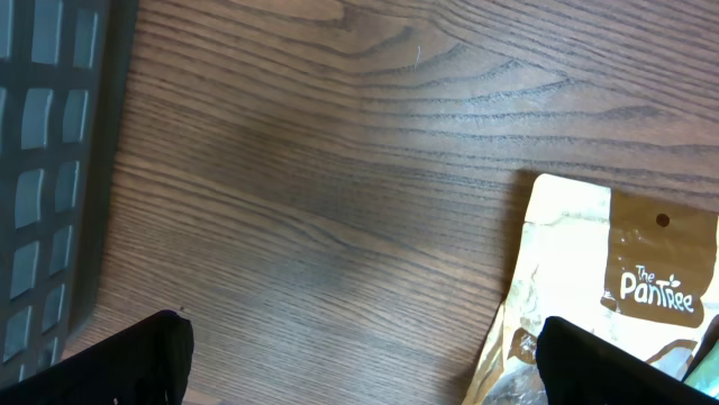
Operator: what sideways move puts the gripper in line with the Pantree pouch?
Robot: 139mm to the right.
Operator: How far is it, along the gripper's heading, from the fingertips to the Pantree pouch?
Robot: Approximately 91mm.
